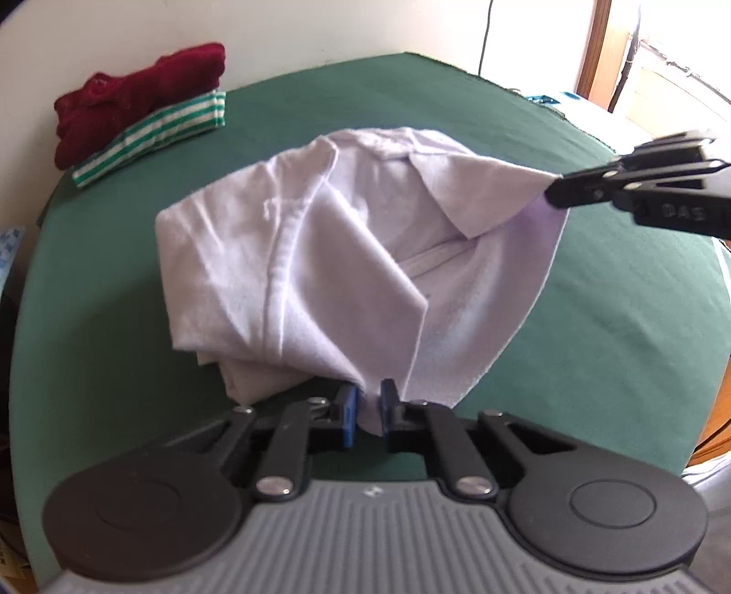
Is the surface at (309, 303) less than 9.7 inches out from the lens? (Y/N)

Y

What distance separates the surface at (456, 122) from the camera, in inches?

about 16.7 inches

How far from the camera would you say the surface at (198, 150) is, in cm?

about 37.4 centimetres

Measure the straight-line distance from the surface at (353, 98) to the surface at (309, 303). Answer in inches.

about 17.3 inches

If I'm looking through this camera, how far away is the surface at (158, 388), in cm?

about 18.6 centimetres

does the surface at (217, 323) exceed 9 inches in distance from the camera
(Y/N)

N

